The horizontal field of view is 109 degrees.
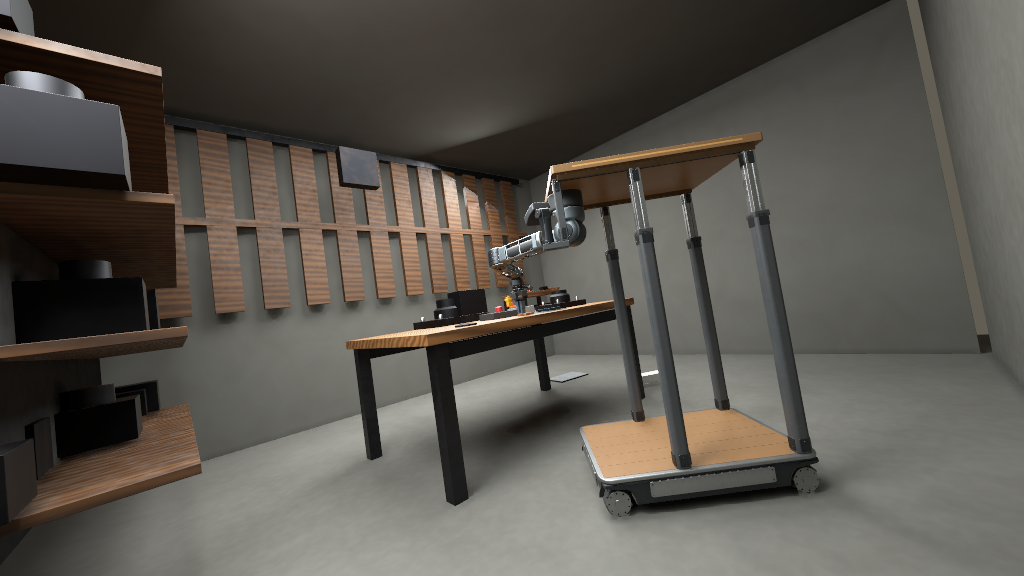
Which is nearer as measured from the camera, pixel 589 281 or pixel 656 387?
pixel 656 387

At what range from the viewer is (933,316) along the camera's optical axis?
2643mm

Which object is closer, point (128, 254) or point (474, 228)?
point (128, 254)

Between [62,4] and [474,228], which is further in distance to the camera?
[474,228]

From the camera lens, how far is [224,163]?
287.9 cm

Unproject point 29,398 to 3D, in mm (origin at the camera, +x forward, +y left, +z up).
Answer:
(1127, 1487, -341)

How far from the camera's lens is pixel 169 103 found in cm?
265.3

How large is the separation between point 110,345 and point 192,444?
51.2 cm

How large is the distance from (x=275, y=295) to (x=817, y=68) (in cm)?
481.8

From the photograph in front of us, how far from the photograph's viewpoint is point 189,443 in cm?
131.2

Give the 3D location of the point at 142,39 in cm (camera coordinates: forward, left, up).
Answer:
(209.2, 211.4, 142.2)

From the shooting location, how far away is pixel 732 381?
270.0 cm

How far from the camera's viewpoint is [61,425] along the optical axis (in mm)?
1332

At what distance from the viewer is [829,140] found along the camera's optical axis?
2.983 m

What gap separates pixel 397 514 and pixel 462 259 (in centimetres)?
305.8

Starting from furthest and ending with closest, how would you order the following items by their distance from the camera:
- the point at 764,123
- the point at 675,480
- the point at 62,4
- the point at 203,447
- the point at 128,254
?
the point at 764,123 → the point at 203,447 → the point at 62,4 → the point at 128,254 → the point at 675,480

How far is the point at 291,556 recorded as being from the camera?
133.1cm

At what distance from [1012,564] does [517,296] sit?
1816mm

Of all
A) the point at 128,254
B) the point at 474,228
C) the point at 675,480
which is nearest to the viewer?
the point at 675,480

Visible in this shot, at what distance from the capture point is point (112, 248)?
4.704ft

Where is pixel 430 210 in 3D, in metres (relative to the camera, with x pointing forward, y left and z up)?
(4.090, 0.912, 0.867)

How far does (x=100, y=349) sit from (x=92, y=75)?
814mm

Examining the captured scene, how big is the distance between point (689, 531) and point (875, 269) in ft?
9.745
